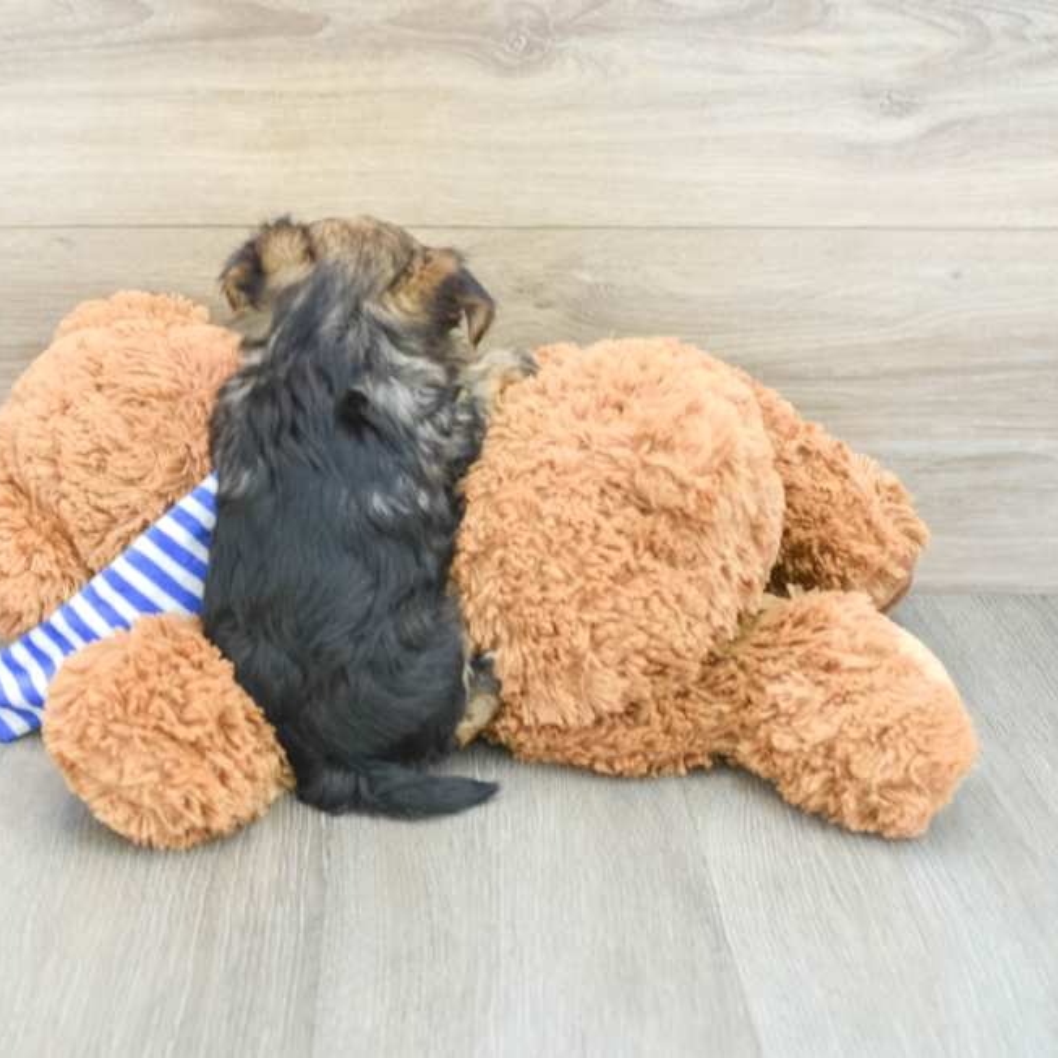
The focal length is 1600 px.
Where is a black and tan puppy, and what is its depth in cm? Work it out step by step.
Location: (349, 511)
Endpoints: (339, 224), (358, 807)
Apparent size = √((358 - 339)² + (807 - 224)²) = 583 px
Physical size ≈ 23.9 cm
Distance from the camera = focal length × physical size / apparent size = 1600 × 23.9 / 583 = 65.6 cm
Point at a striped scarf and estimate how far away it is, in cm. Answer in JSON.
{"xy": [88, 619], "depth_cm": 69.5}
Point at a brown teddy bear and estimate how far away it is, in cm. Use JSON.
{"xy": [561, 577], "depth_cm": 65.2}
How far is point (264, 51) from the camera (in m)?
0.756
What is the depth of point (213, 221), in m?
0.787
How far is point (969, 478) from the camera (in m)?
0.826
